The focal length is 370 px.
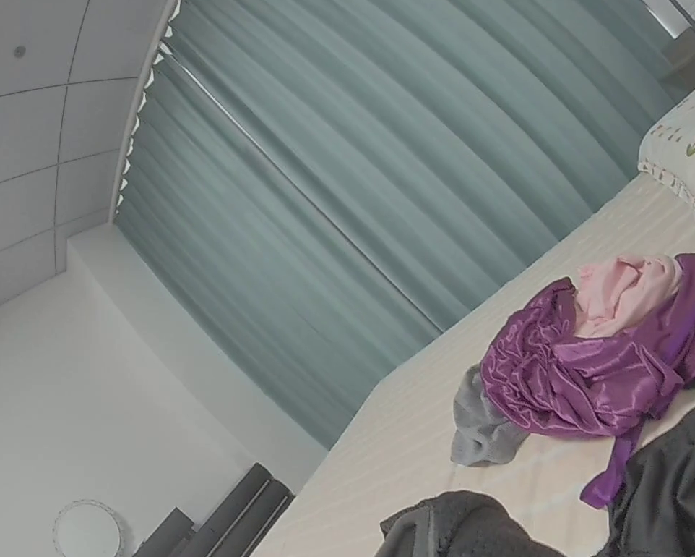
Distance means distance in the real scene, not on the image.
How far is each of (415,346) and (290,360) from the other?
1026 mm

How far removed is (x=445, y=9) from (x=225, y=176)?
1550 mm

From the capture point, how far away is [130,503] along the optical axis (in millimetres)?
2304

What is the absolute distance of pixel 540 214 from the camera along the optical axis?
1.472 meters

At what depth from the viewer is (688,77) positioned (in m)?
0.877

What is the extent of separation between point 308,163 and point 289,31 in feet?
2.235

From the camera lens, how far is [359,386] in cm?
245.4

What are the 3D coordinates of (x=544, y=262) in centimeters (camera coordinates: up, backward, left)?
(6.3, -113.6, -64.9)

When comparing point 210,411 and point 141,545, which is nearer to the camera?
point 141,545

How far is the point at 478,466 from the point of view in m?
0.490

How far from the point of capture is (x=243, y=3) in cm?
182.3

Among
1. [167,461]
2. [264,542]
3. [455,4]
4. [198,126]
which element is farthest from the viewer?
[167,461]

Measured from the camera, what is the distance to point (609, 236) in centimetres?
78.8

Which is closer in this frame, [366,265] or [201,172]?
[366,265]

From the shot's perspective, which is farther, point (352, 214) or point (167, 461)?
point (167, 461)

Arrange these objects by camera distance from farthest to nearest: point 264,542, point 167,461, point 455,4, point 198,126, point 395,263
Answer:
point 167,461 > point 198,126 > point 395,263 > point 455,4 > point 264,542

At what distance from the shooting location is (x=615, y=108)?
116.8cm

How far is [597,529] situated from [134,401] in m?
3.271

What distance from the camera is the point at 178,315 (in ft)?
10.012

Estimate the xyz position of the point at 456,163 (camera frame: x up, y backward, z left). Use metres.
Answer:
(0.519, -1.590, -0.464)

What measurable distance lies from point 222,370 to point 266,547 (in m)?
2.066

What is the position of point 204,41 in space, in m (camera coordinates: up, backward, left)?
(1.386, -2.042, 0.894)

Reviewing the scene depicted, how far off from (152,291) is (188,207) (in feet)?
2.929
